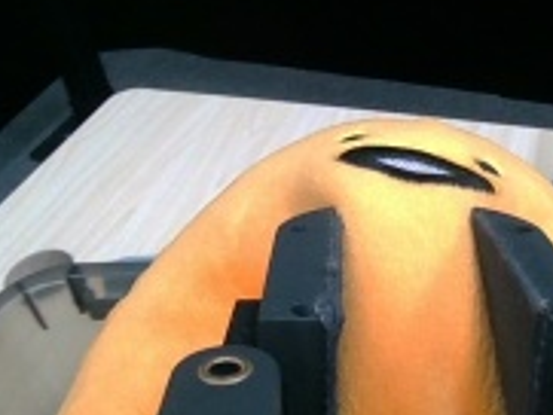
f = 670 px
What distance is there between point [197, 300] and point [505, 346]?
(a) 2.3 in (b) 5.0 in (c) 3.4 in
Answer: a
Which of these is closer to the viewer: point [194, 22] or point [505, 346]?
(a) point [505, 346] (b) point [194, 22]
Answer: a
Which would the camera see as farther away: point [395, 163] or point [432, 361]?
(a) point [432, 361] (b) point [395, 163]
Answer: b
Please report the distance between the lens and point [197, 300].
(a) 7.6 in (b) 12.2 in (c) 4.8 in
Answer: c
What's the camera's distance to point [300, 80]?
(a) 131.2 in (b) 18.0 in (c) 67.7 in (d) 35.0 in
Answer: c
